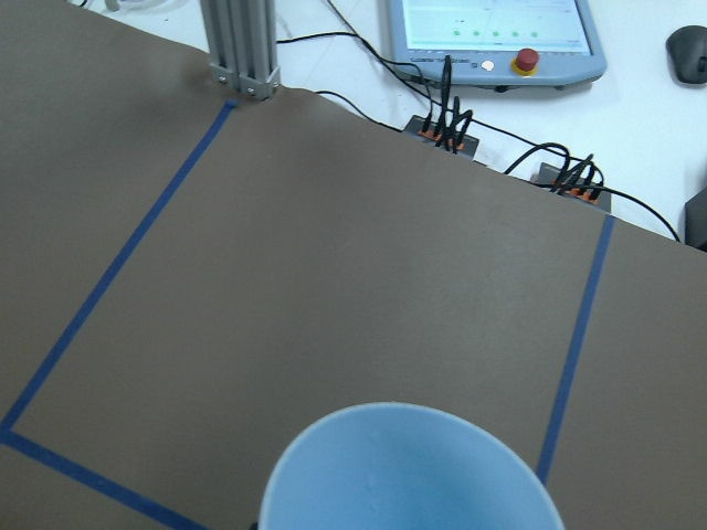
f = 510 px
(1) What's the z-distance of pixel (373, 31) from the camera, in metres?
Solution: ~0.73m
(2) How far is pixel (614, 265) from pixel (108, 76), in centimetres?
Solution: ~55cm
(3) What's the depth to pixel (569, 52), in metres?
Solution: ~0.70m
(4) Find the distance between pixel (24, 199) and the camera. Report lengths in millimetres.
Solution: ~469mm
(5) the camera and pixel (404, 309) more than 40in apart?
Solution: nope
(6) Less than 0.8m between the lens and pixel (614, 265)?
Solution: yep
